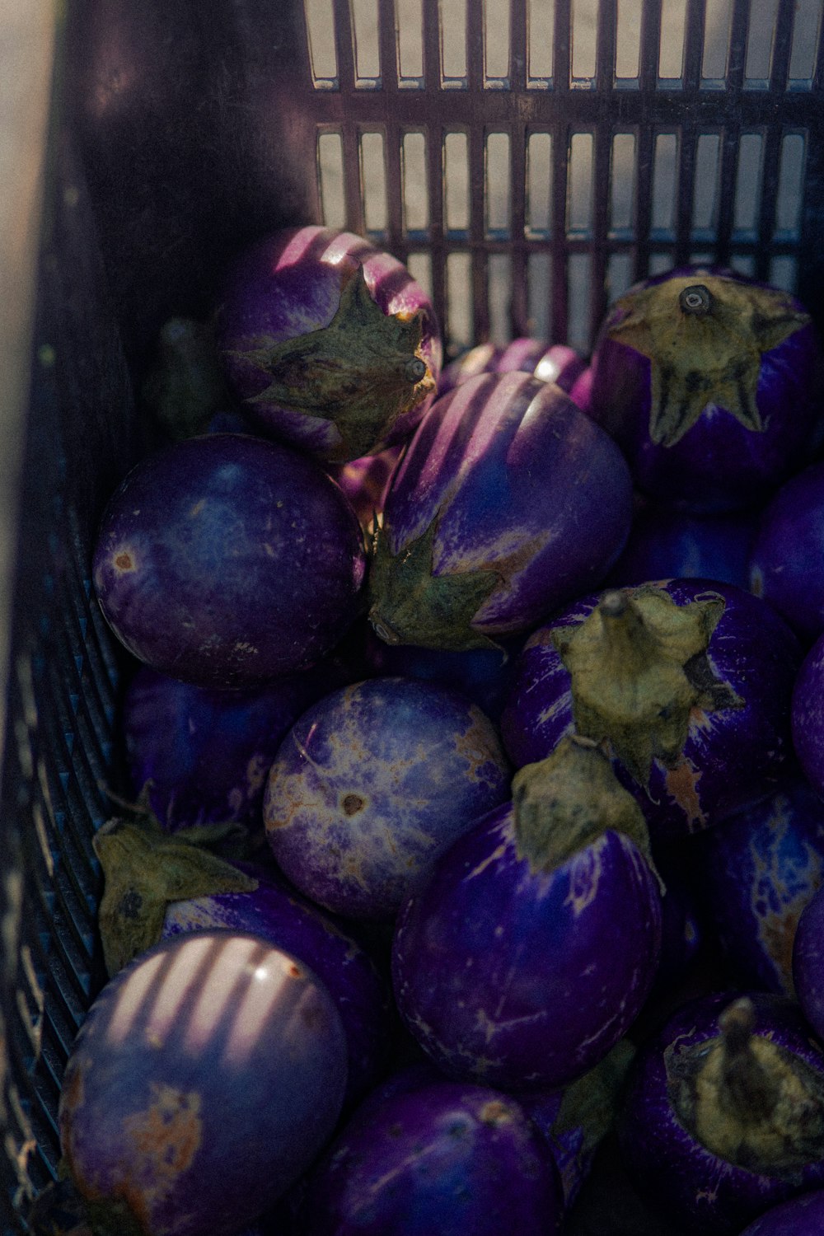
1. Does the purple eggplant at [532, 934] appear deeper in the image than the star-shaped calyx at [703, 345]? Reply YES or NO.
NO
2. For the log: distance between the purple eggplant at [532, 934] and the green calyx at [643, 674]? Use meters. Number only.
0.094
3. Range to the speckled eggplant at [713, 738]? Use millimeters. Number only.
584
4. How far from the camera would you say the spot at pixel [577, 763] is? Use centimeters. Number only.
54.6
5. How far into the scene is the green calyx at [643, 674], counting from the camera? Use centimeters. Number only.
57.8
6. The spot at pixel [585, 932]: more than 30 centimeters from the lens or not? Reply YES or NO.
YES
